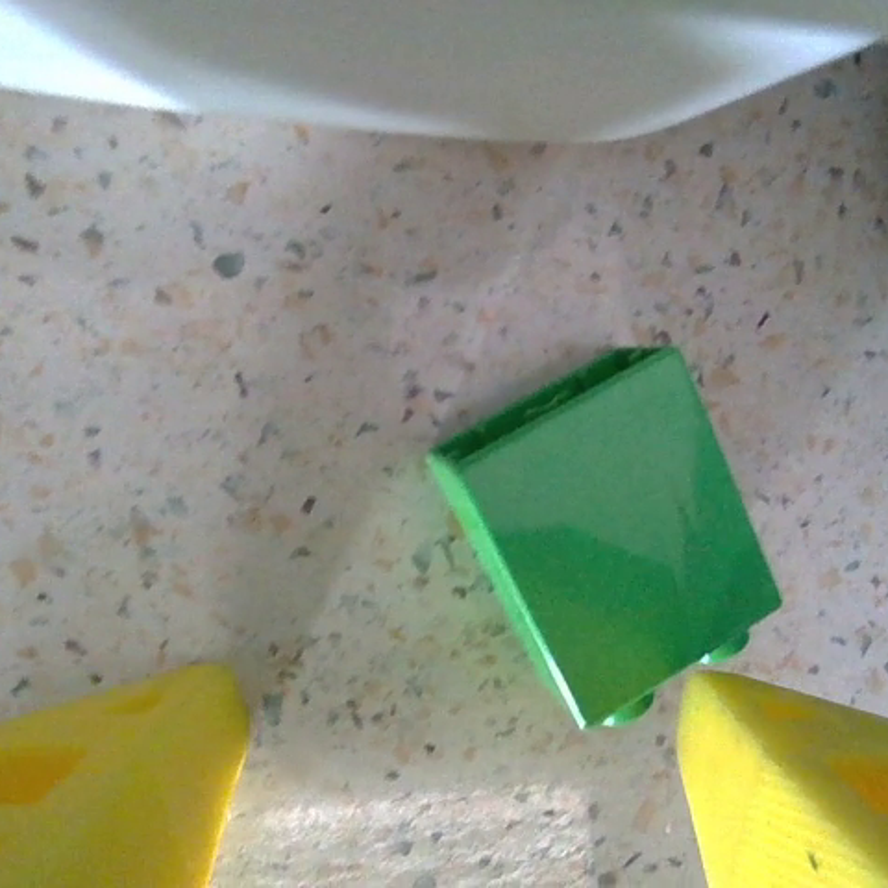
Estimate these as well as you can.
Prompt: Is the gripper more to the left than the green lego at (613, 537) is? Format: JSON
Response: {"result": true}

